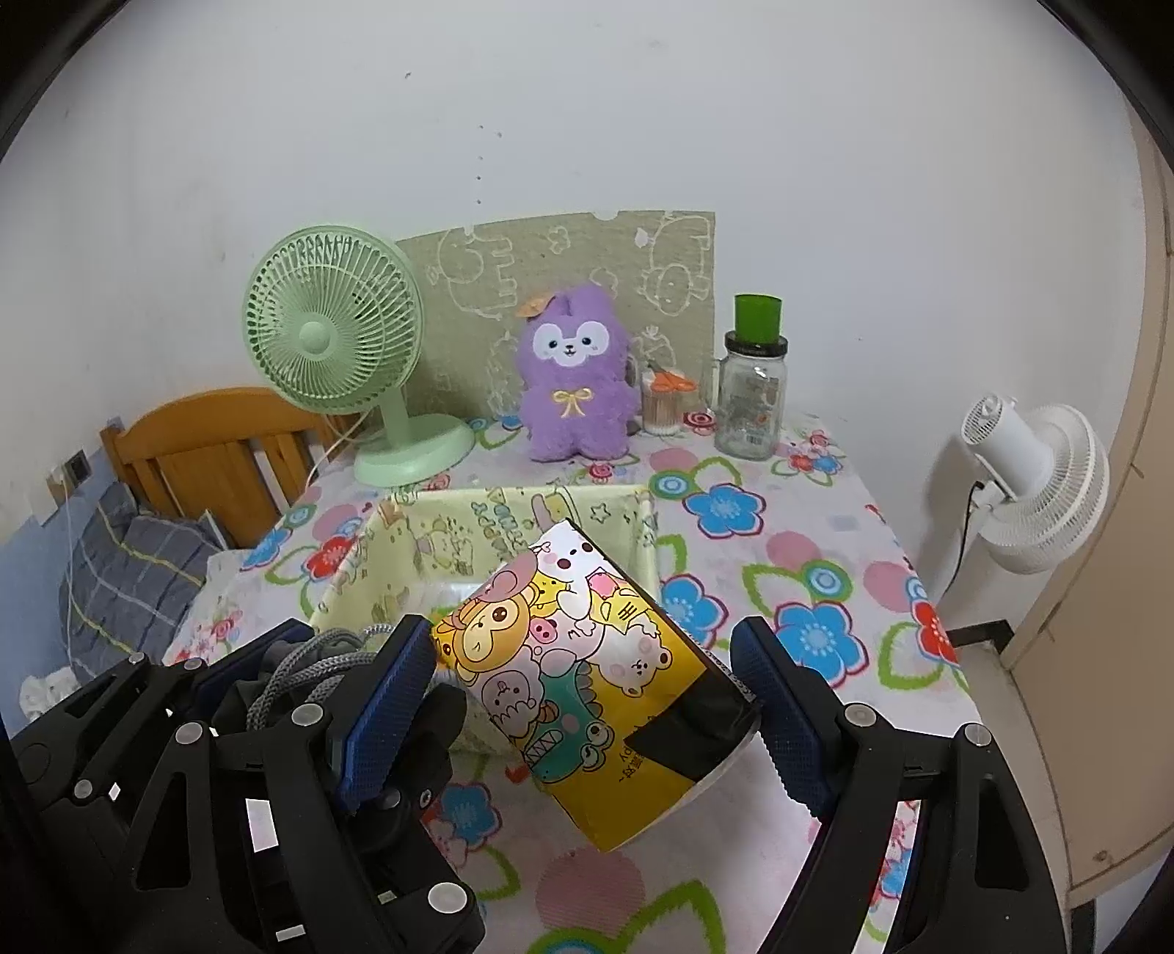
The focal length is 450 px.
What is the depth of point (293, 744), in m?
0.061
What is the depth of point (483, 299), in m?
0.575
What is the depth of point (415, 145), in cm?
43.9
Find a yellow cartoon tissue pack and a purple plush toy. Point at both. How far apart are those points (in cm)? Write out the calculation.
Yellow cartoon tissue pack: at (613, 707), depth ≈ 9.0 cm
Purple plush toy: at (580, 402), depth ≈ 50.8 cm
Difference in the image plane ≈ 15.8 cm
Depth difference = 50.8 − 9.0 = 41.8 cm
Distance = √(difference in the image plane² + depth difference²) = √(15.8² + 41.8²) = 44.7 cm
